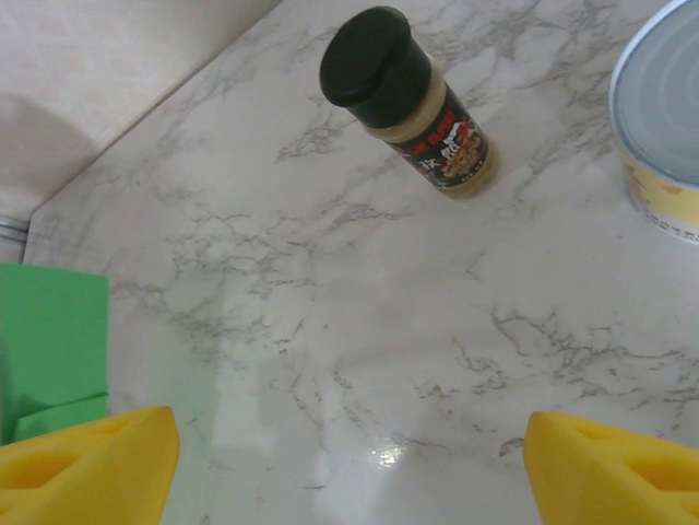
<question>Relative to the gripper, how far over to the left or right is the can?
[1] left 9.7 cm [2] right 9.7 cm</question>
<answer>2</answer>
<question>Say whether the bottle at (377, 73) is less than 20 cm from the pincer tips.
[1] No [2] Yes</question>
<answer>2</answer>
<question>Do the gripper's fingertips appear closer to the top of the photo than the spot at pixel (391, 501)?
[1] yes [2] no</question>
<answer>1</answer>
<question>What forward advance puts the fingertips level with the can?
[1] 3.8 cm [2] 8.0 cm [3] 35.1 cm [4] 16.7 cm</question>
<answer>2</answer>
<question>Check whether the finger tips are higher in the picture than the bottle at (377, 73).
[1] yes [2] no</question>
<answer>2</answer>
